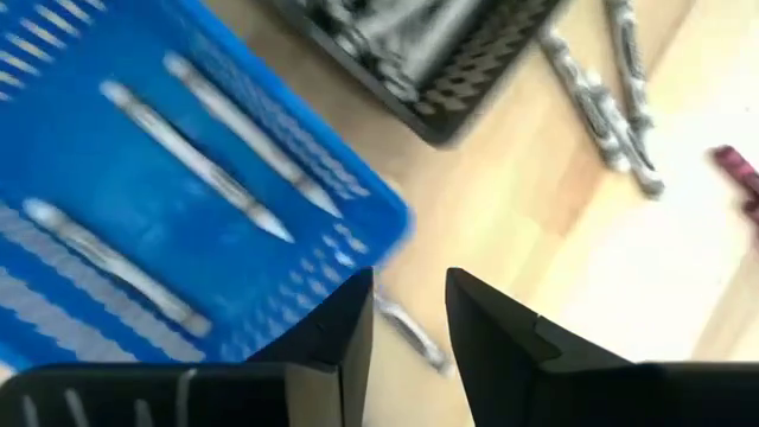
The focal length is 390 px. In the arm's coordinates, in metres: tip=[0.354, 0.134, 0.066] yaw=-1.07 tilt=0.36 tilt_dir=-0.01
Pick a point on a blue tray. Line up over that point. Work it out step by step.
Blue tray: at (83, 161)
Spot straight below the gripper: (374, 249)
Gap right in the image ≈ -0.116 m
Gap up in the image ≈ 0.037 m
Image right, in the arm's axes = (cos(yaw), sin(yaw)) = (cos(-1.07), sin(-1.07)) = (0.480, -0.877)
Image up, in the arm's axes = (-sin(yaw), cos(yaw)) = (0.877, 0.480)
Move = gap right × image right + gap up × image up = -0.116 × (0.480, -0.877) + 0.037 × (0.877, 0.480) = (-0.023, 0.119) m
New position = tip + move = (0.354, 0.134) + (-0.023, 0.119) = (0.331, 0.253) m
Distance to move = √((-0.023)² + 0.119²) = 0.121 m
Lined up before moving (within 0.02 m)? 0.121 ≥ 0.02, so no
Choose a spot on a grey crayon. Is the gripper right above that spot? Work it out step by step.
Grey crayon: at (646, 176)
Spot straight below the gripper: (374, 249)
Gap right in the image ≈ 0.146 m
Gap up in the image ≈ 0.036 m
Image right, in the arm's axes = (cos(yaw), sin(yaw)) = (cos(-1.07), sin(-1.07)) = (0.480, -0.877)
Image up, in the arm's axes = (-sin(yaw), cos(yaw)) = (0.877, 0.480)
Move = gap right × image right + gap up × image up = 0.146 × (0.480, -0.877) + 0.036 × (0.877, 0.480) = (0.102, -0.111) m
New position = tip + move = (0.354, 0.134) + (0.102, -0.111) = (0.456, 0.023) m
Distance to move = √(0.102² + (-0.111)²) = 0.151 m
Lined up (within 0.02 m)? 0.151 ≥ 0.02, so no
